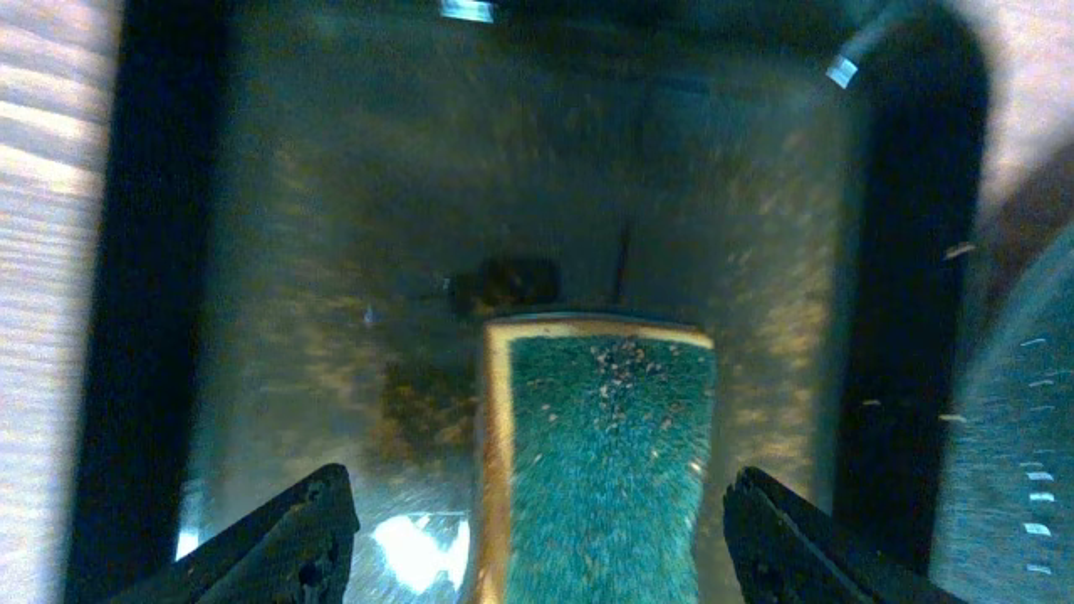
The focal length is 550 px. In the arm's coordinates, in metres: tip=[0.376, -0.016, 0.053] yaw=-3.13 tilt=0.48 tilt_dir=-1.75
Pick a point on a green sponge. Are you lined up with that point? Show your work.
Green sponge: pixel (598, 380)
Going straight down, the gripper lands at: (527, 458)
Gap right in the picture ~ 0.015 m
Gap up in the picture ~ 0.017 m
Picture right, in the arm's axes = (cos(yaw), sin(yaw)) = (cos(-3.13), sin(-3.13)) = (-1.000, -0.012)
Picture up, in the arm's axes = (-sin(yaw), cos(yaw)) = (0.012, -1.000)
Move = gap right * picture right + gap up * picture up = 0.015 * (-1.000, -0.012) + 0.017 * (0.012, -1.000) = (-0.015, -0.017) m
Target = tip + move = (0.376, -0.016) + (-0.015, -0.017) = (0.361, -0.033) m
Length of the move = sqrt((-0.015)**2 + (-0.017)**2) = 0.023 m
Lined up (within 0.02 m)? 0.023 >= 0.02, so no
